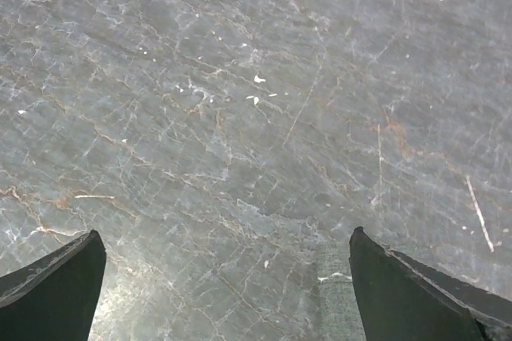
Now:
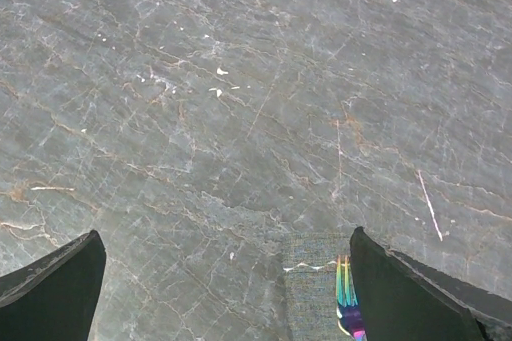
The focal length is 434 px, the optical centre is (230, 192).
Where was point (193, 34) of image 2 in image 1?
[231, 43]
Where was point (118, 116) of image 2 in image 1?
[157, 126]
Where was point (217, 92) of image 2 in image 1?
[254, 100]
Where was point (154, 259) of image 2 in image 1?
[189, 266]
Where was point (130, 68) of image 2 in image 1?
[169, 79]
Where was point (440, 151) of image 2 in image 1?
[492, 156]
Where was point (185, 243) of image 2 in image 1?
[220, 250]
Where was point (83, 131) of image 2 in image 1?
[124, 141]
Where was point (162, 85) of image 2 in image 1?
[200, 94]
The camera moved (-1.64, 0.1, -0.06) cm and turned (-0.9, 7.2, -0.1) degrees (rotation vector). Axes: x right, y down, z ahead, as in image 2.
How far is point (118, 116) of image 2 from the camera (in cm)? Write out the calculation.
Match in image 1: (157, 126)
Lens distortion: small
Corrected for the turn = (157, 126) rotated by (0.9, -7.2, 0.1) degrees = (99, 117)
Parallax in x = 99 - 118 = -19 px
Pixels from centre = 99 - 230 = -131 px
Depth = (focal length * move right - pixels from centre * move ahead) / parallax = (434 * (-1.64) - (-131) * (-0.06)) / (-19) = (-711.76 - 7.86) / (-19) = -719.62 / (-19) = 37.9 cm
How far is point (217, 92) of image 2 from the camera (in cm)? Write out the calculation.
Match in image 1: (254, 100)
Lens distortion: small
Corrected for the turn = (254, 100) rotated by (0.9, -7.2, 0.1) degrees = (200, 93)
Parallax in x = 200 - 217 = -17 px
Pixels from centre = 200 - 230 = -30 px
Depth = (focal length * move right - pixels from centre * move ahead) / parallax = (434 * (-1.64) - (-30) * (-0.06)) / (-17) = (-711.76 - 1.8) / (-17) = -713.56 / (-17) = 42.0 cm
